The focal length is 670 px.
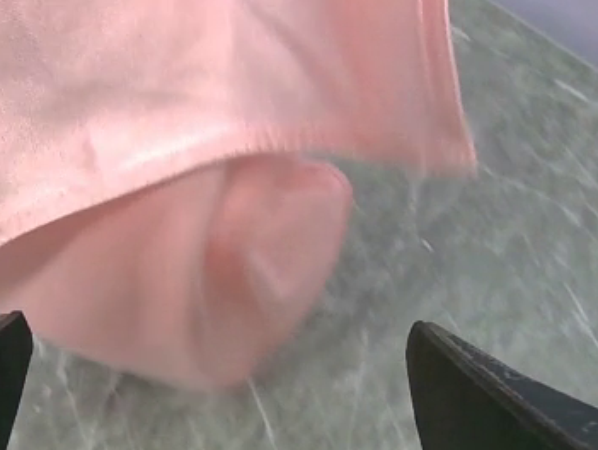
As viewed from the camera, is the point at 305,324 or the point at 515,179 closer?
the point at 305,324

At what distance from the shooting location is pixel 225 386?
39.9cm

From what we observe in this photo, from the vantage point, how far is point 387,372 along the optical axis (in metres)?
0.424

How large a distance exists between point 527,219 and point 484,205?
1.28 inches

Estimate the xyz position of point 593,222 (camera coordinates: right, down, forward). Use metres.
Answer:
(0.219, -0.001, 0.516)

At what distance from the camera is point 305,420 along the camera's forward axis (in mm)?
399

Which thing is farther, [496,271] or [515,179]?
[515,179]

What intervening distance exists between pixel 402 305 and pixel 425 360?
0.317 metres

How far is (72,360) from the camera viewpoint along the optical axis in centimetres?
39.8

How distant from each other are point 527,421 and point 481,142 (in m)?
0.476

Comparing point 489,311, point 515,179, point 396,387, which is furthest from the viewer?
point 515,179

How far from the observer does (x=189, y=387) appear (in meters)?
0.398

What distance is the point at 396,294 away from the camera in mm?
457

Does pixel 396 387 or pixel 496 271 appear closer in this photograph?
pixel 396 387

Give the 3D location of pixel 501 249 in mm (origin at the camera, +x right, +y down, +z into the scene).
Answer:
(144, 18, 490)

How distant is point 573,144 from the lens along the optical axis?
55.9 cm

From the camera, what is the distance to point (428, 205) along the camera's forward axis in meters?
0.502

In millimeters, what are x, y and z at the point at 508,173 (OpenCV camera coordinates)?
(161, -40, 531)

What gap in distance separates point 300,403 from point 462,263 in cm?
15.8

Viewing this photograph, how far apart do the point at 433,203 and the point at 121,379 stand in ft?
0.845

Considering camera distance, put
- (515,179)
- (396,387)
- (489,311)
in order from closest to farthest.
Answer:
(396,387) < (489,311) < (515,179)

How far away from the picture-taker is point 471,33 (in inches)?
24.37

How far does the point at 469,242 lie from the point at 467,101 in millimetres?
141
